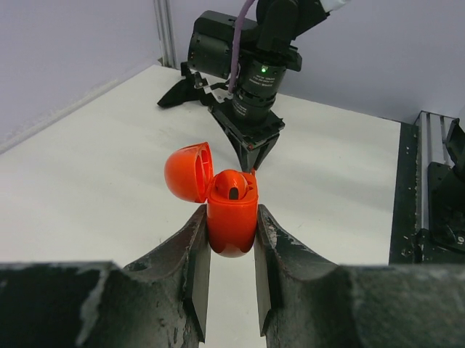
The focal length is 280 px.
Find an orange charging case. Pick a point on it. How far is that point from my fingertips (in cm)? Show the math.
Where the fingertips would meet: pixel (232, 210), depth ≈ 14.9 cm
Orange charging case: pixel (229, 192), depth ≈ 10.6 cm
Ahead = object depth - fingertip depth = 10.6 - 14.9 = -4.3 cm
Right of the fingertips ≈ 0.0 cm
Down from the fingertips ≈ -1.2 cm
Straight-line distance = √(ahead² + right² + down²) = √((-4.3)² + 0.0² + (-1.2)²) = 4.5 cm
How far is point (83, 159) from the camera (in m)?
0.535
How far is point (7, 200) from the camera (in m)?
0.457
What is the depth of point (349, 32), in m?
0.639
